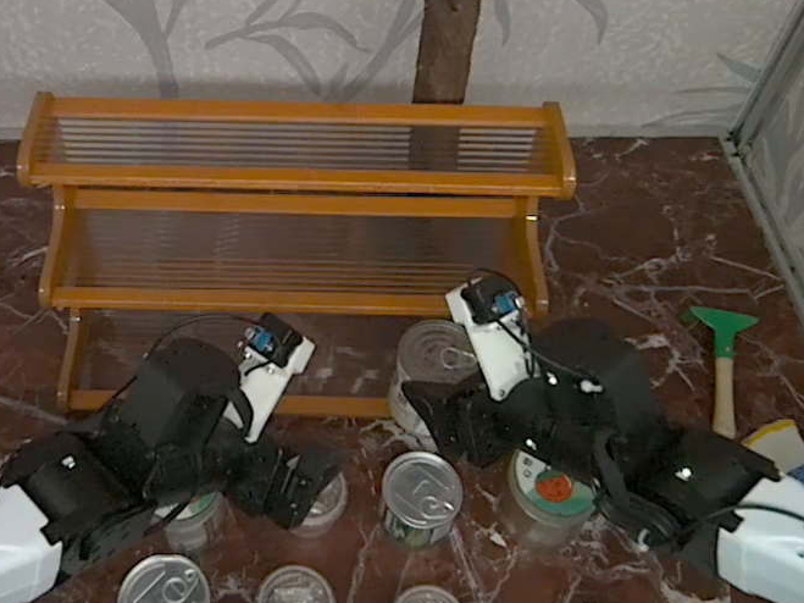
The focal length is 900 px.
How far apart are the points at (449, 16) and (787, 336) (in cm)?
57.1
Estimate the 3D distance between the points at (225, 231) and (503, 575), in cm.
50.8
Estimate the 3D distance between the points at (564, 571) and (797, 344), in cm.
41.3
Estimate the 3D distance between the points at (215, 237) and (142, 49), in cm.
26.7
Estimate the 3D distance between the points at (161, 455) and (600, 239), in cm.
72.9
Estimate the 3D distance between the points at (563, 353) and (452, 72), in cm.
37.5
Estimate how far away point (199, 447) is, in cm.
62.6
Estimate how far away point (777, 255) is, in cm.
115.1
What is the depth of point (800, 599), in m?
0.52
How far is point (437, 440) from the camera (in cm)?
72.1
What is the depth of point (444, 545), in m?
0.87
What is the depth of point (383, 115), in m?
0.84
